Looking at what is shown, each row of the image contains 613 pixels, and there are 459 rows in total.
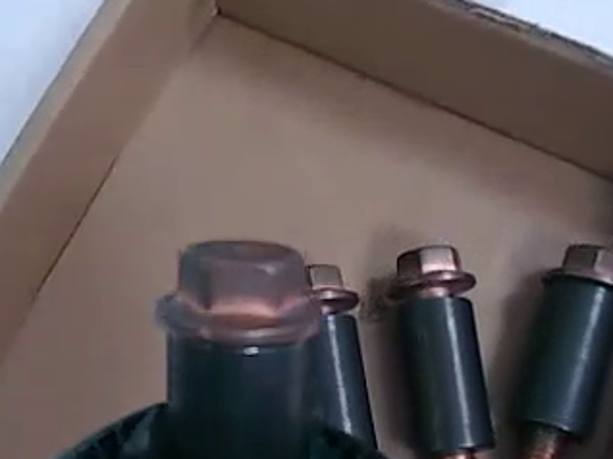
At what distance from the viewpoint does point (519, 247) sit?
9.38 inches

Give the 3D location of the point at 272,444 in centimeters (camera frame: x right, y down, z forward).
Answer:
(-0.5, 2.9, 11.6)

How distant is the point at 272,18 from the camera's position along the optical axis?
9.81 inches

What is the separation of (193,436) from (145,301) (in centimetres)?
12.1

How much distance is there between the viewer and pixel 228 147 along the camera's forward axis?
24.8 cm

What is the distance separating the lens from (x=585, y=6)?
26.2 centimetres

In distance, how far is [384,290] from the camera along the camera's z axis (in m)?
0.235

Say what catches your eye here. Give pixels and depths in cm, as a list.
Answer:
- cardboard box [108,199]: 24.1 cm

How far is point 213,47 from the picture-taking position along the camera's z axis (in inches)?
10.12

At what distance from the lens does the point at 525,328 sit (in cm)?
23.0

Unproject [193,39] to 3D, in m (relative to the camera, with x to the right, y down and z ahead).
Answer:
(-0.033, -0.055, 0.256)

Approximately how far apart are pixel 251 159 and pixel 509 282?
0.079 metres

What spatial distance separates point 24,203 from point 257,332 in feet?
0.370

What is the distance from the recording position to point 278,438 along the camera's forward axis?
11.7 centimetres

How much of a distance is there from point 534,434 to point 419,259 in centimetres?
5.2
